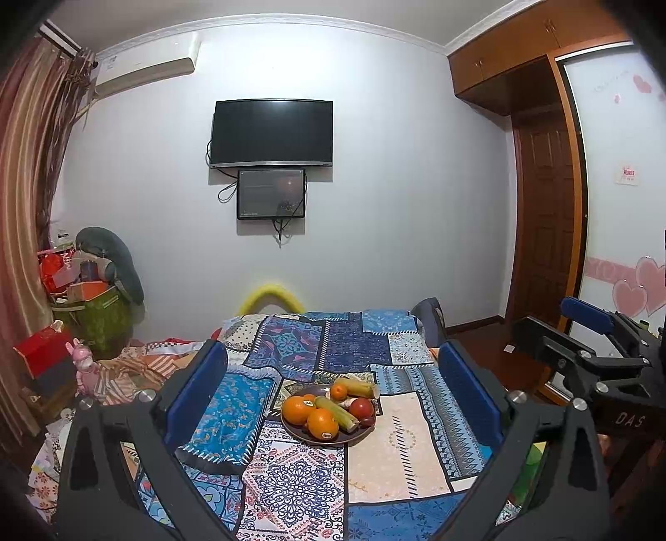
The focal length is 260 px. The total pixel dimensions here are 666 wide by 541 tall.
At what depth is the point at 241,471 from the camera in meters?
0.29

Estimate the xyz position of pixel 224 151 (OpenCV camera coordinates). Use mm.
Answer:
(-624, -673, 1266)

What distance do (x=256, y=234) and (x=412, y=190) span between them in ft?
3.54

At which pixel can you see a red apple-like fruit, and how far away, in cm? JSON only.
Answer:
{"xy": [361, 407], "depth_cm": 44.5}

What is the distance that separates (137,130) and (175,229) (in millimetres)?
777

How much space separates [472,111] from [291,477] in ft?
8.20

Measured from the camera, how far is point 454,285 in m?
1.92

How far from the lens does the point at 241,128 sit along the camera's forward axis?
1.26 meters

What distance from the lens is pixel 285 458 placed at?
0.35 m

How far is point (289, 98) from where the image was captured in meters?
1.29

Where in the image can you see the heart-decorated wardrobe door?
(616, 208)

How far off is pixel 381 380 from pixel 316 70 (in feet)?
5.84

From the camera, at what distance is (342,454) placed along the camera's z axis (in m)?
0.37

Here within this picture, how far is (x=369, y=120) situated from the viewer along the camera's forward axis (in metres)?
1.49

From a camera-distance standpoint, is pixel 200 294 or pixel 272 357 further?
pixel 200 294

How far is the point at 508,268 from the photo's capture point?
2.02 metres

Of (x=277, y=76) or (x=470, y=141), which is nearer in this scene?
(x=277, y=76)

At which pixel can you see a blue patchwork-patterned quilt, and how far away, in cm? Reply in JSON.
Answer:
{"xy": [354, 346], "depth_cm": 76.6}

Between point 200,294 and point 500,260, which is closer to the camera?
point 200,294

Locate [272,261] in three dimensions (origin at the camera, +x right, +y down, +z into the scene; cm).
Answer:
(-37.6, -4.5, 153.5)

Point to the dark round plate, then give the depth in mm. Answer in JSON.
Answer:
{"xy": [362, 435], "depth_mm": 414}
